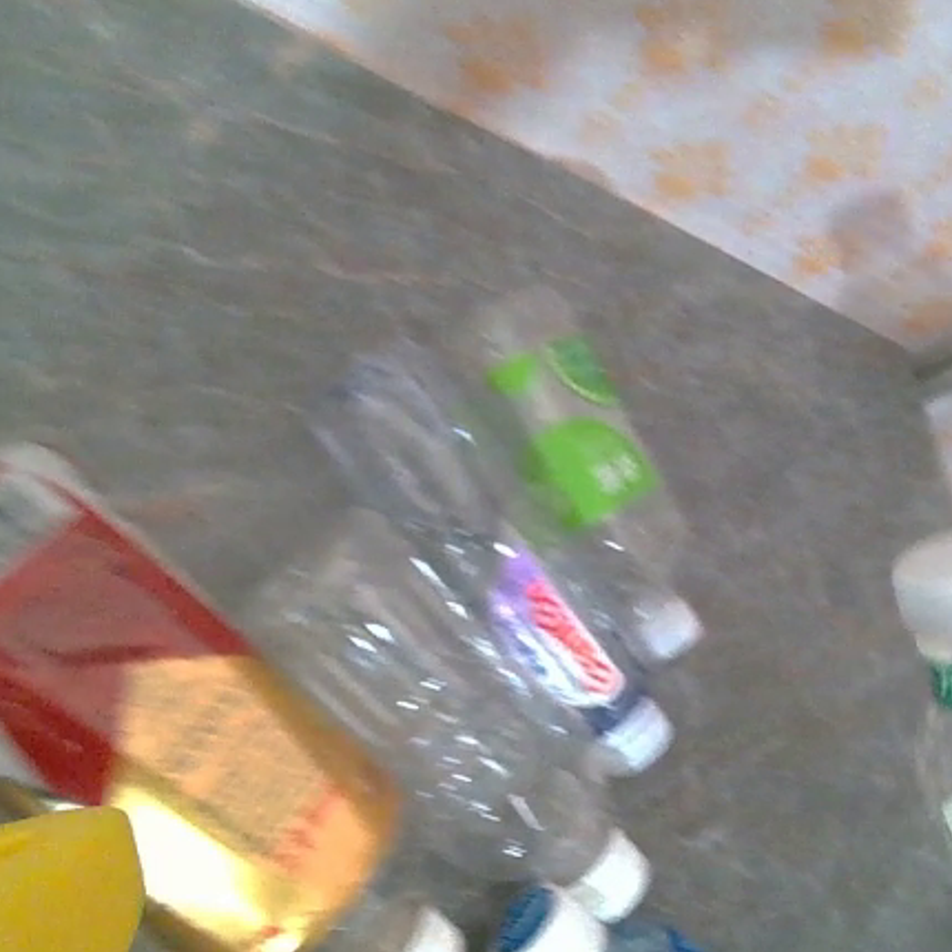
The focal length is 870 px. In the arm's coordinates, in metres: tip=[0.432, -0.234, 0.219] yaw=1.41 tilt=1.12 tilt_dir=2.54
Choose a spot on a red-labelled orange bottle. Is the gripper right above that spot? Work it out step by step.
Red-labelled orange bottle: pixel (122, 707)
Spot straight below the gripper: (68, 920)
Error right in the image ~ -0.014 m (as if seen from straight overhead; perspective puts the point's pixel right of the landing spot)
Error up in the image ~ 0.041 m
Image right, in the arm's axes = (cos(yaw), sin(yaw)) = (cos(1.41), sin(1.41)) = (0.160, 0.987)
Image up, in the arm's axes = (-sin(yaw), cos(yaw)) = (-0.987, 0.160)
Move = error right * image right + error up * image up = -0.014 * (0.160, 0.987) + 0.041 * (-0.987, 0.160) = (-0.043, -0.007) m
Goal = tip + move = (0.432, -0.234) + (-0.043, -0.007) = (0.389, -0.241) m
Distance to move = sqrt((-0.043)**2 + (-0.007)**2) = 0.044 m
Lined up (within 0.02 m)? 0.044 >= 0.02, so no
